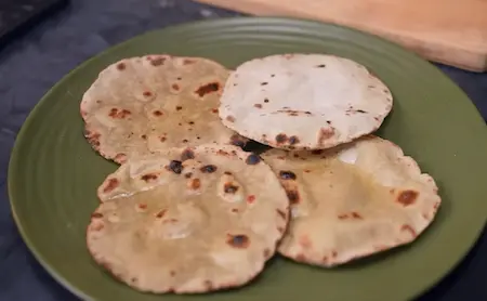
The round flatbread at (188, 221) length? I need it in centimeters. No need to be exact.

12 centimetres

